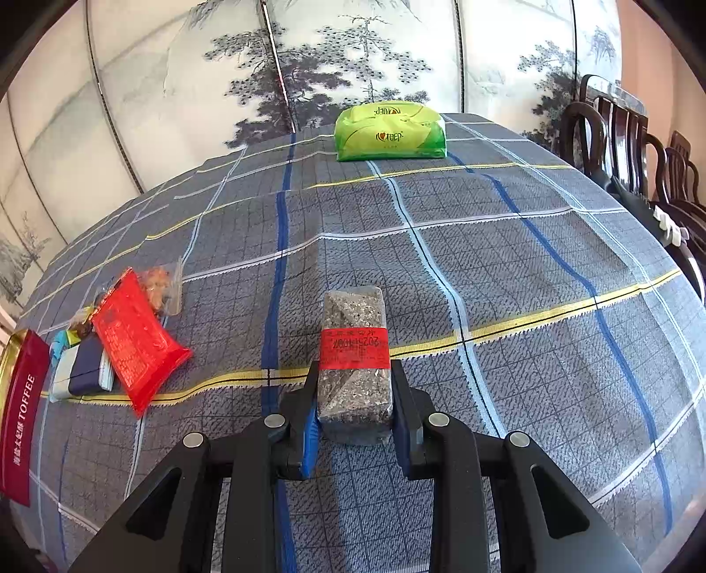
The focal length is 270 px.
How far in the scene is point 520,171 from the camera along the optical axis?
0.254 meters

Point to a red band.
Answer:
(355, 353)

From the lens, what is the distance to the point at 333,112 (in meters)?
0.553

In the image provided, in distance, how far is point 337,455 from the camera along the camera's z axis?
0.341 ft

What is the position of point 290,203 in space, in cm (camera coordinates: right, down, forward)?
(-6.3, -9.4, 25.2)

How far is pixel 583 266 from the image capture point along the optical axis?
150 millimetres

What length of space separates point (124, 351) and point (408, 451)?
0.186 meters

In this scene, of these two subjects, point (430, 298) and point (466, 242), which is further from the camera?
point (466, 242)

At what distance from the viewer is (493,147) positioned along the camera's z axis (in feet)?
1.011

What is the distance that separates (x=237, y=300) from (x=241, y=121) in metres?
0.588

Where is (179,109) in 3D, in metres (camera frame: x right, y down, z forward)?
(-0.434, -0.471, 0.443)

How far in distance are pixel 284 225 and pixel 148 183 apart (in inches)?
26.97

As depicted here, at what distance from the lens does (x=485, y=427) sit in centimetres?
10.2

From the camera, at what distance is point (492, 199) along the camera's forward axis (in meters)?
0.216

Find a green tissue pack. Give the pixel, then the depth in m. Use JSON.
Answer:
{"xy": [391, 132], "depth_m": 0.266}

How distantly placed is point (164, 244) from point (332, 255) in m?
0.214

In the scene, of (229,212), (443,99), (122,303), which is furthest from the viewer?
(443,99)

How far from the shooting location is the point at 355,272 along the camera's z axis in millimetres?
175
